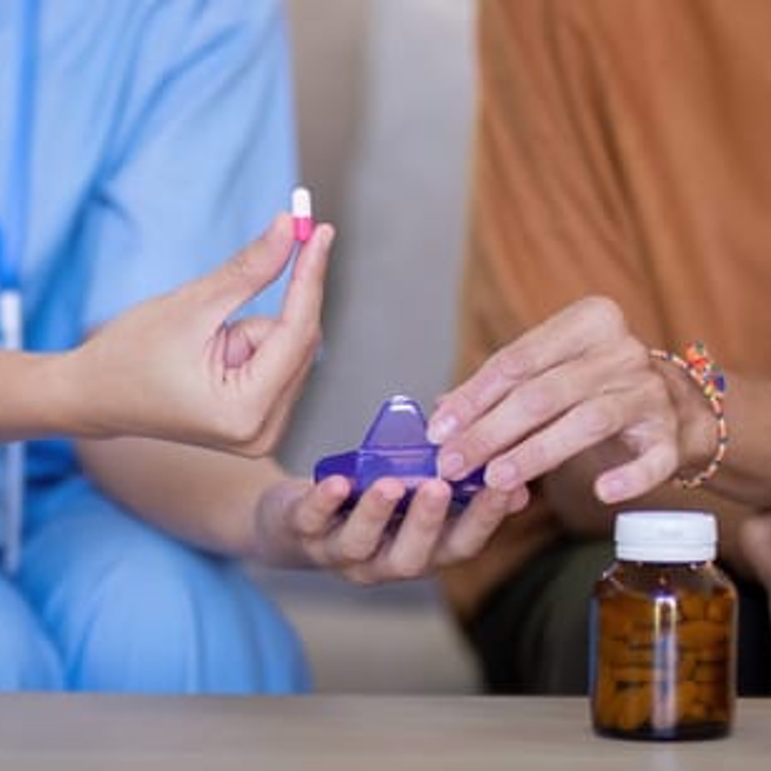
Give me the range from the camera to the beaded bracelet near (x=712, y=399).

That's 5.4 feet.

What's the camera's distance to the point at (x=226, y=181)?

Roughly 6.0 feet from the viewpoint.

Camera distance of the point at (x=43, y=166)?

It's roughly 5.9 feet from the lens.

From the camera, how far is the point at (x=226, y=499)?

Depth: 5.6 feet.

